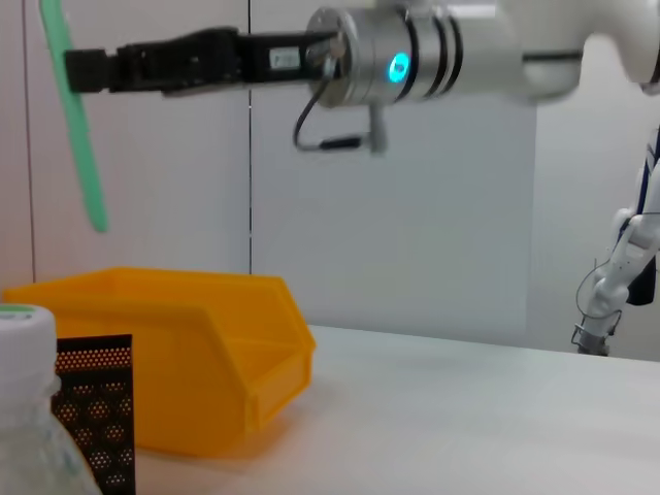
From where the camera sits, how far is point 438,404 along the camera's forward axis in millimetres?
593

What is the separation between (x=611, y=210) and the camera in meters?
2.192

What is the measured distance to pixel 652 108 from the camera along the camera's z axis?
2.126m

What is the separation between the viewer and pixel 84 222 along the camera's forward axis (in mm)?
629

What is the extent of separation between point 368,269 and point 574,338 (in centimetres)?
148.1

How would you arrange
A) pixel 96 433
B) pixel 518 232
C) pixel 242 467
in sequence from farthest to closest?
pixel 518 232 > pixel 242 467 > pixel 96 433

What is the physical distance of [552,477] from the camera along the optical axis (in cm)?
45.3

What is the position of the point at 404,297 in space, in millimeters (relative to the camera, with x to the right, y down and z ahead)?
(115, 67, 885)

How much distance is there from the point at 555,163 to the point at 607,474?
6.357 ft

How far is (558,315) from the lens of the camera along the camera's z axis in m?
2.285

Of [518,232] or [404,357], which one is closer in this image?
[404,357]

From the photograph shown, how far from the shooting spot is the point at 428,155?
859 millimetres

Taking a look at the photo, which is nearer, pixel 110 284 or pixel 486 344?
pixel 110 284

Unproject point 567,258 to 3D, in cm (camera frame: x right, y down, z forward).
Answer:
(87.1, 2.8, 225.3)

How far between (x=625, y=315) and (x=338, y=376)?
1962 millimetres

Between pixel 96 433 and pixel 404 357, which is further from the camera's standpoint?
pixel 404 357

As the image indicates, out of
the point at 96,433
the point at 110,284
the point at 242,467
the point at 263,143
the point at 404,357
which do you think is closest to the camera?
the point at 96,433

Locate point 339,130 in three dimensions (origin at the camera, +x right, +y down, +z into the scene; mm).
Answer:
(24, -171, 895)

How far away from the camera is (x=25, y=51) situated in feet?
1.829

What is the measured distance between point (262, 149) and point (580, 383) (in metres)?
0.536

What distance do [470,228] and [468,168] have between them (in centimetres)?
8.0

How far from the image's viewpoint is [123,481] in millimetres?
349

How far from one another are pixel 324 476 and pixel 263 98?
2.044 feet
